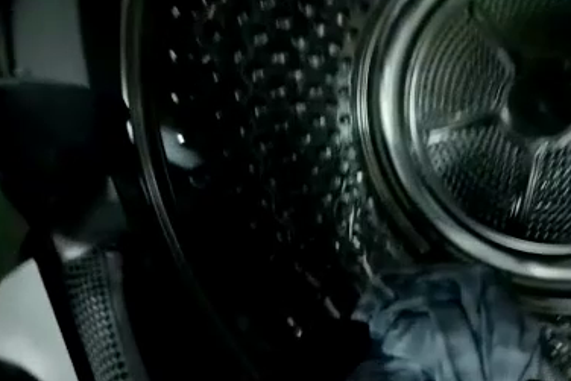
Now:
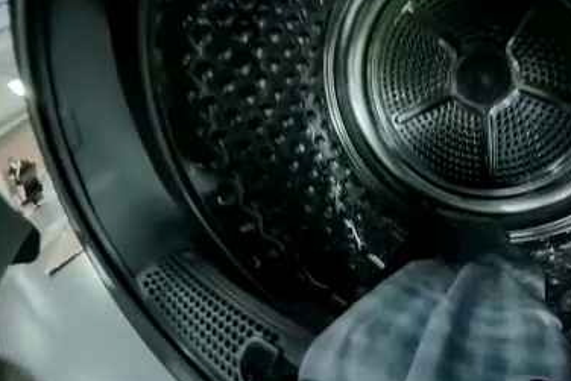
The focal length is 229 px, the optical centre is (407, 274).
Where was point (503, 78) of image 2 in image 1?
[564, 113]
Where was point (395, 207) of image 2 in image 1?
[401, 229]
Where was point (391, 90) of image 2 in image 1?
[429, 93]
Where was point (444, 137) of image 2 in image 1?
[477, 164]
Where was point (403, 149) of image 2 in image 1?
[426, 166]
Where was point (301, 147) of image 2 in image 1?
[308, 138]
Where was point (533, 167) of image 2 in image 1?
out of view
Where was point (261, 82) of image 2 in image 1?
[278, 54]
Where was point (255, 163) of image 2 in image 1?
[245, 145]
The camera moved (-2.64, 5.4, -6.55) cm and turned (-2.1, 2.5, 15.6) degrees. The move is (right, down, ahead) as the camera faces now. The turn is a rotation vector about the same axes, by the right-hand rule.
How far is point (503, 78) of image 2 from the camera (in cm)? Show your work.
Match in image 1: (564, 113)
Lens distortion: too large to triangulate
Depth ≈ 28.3 cm
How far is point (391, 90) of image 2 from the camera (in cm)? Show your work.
Match in image 1: (429, 93)
Lens distortion: too large to triangulate
Depth ≈ 36.3 cm
